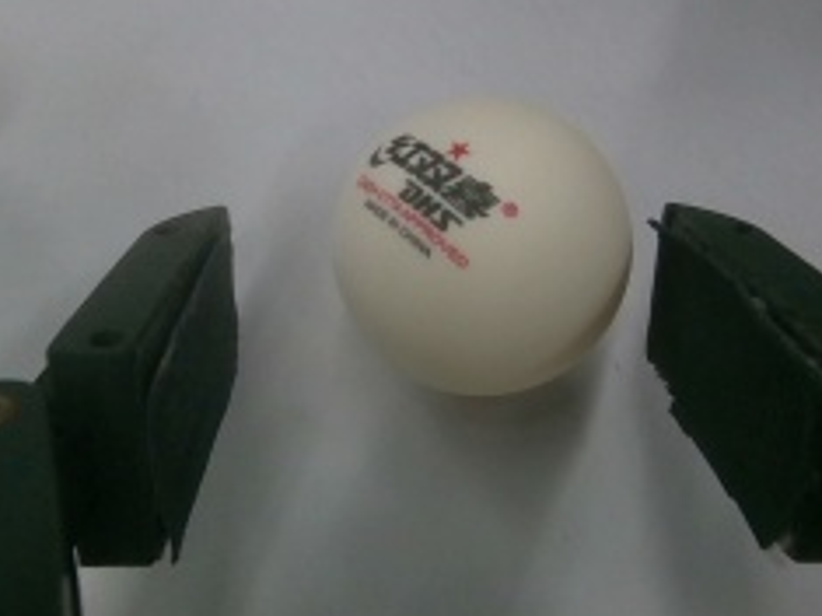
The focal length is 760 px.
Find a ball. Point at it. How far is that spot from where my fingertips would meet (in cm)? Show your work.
Where the fingertips would meet: at (436, 264), depth ≈ 11.4 cm
Ball: at (480, 218), depth ≈ 8.4 cm
Ahead = object depth - fingertip depth = 8.4 - 11.4 = -3.0 cm
Right of the fingertips ≈ 0.3 cm
Down from the fingertips ≈ -0.7 cm
Distance = √(ahead² + right² + down²) = √((-3.0)² + 0.3² + (-0.7)²) = 3.1 cm
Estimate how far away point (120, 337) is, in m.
0.067
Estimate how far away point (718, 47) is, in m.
0.164
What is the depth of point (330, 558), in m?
0.100
